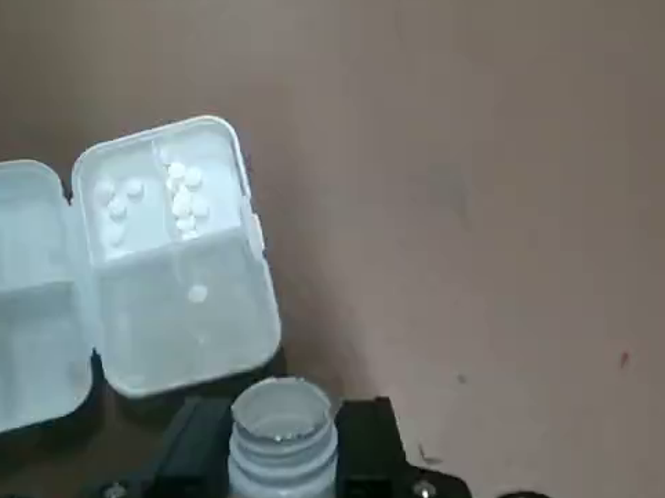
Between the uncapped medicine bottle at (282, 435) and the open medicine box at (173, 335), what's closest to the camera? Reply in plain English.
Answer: The closer one is the uncapped medicine bottle.
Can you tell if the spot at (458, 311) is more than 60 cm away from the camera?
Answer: no
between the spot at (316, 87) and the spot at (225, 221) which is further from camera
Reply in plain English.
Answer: The spot at (316, 87) is further away.
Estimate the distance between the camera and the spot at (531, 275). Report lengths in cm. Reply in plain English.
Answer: About 25.3 cm from the camera.
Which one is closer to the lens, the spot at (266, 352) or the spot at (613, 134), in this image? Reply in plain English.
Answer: The spot at (266, 352) is in front.
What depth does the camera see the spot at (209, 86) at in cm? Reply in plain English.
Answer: Maybe 25.7 cm.
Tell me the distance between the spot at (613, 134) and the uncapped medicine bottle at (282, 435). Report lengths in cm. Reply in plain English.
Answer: Around 23.7 cm.
